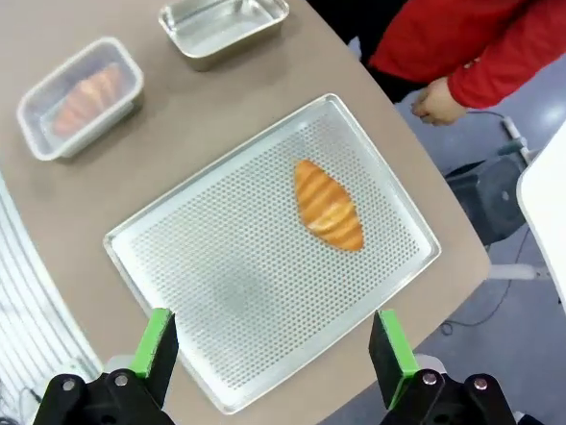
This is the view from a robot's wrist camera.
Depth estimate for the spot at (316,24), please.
54.8 centimetres

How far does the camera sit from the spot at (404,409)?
7.7 centimetres

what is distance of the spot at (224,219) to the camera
47.8 centimetres

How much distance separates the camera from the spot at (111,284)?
44.4 centimetres

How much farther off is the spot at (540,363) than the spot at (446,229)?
95.4 centimetres

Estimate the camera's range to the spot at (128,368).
9.3 centimetres

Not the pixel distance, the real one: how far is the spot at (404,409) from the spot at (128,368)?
8.2 centimetres

